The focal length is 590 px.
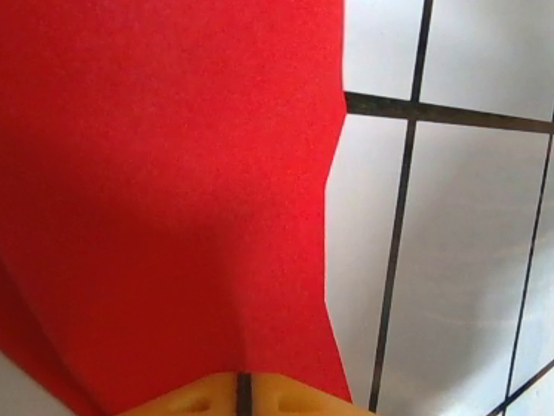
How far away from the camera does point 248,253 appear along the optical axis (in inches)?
3.66

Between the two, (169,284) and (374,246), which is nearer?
(169,284)

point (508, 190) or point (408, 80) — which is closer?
point (408, 80)

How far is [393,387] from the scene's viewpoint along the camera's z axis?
0.14 metres

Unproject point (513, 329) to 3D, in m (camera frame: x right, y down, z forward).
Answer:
(0.082, 0.042, 0.212)

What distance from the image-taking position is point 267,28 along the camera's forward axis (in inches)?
3.42

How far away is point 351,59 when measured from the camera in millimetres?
106

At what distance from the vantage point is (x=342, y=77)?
105 millimetres

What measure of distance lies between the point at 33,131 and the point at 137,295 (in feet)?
0.09

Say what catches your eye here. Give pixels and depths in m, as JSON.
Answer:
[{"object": "folded red paper", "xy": [92, 95], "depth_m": 0.067}]

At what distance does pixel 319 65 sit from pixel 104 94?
0.04m

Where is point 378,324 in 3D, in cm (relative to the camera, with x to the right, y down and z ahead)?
(2.2, 2.6, 13.4)

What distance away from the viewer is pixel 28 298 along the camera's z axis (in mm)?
66

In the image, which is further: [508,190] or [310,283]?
[508,190]

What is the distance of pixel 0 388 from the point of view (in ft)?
0.22

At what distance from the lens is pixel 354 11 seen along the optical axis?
0.342 feet

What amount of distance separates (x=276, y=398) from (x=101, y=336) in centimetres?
2.6
